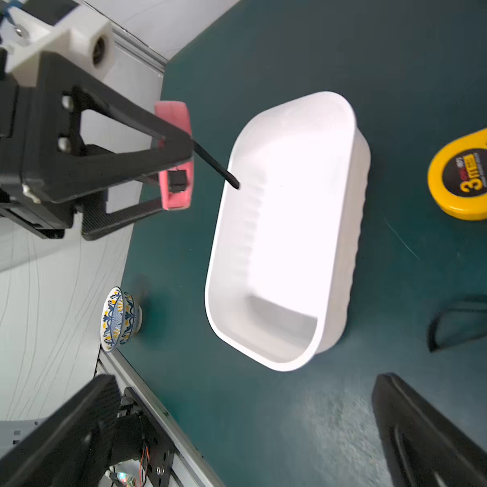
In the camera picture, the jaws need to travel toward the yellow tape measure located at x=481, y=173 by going up.
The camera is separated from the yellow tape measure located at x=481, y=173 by 196 millimeters.
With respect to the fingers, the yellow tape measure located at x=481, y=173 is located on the right.
